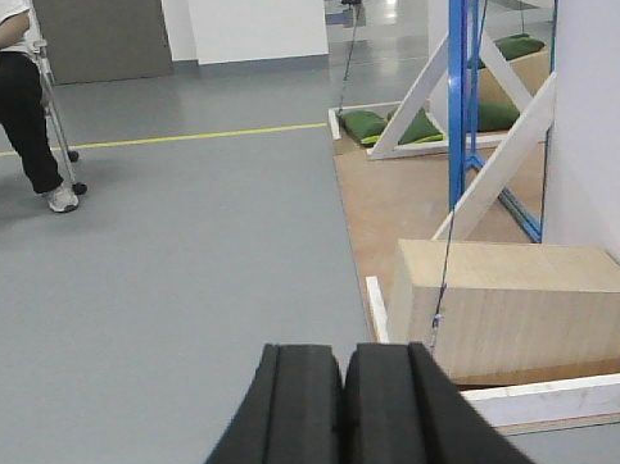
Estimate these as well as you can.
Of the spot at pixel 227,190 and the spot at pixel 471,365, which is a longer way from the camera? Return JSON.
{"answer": "spot at pixel 227,190"}
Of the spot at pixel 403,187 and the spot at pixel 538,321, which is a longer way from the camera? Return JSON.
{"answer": "spot at pixel 403,187"}
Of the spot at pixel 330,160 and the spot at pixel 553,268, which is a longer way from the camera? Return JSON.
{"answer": "spot at pixel 330,160"}
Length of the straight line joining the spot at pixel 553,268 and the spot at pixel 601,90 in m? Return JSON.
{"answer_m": 0.43}
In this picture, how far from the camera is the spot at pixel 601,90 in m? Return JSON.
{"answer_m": 1.41}
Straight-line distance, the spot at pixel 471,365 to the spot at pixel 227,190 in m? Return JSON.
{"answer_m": 1.65}
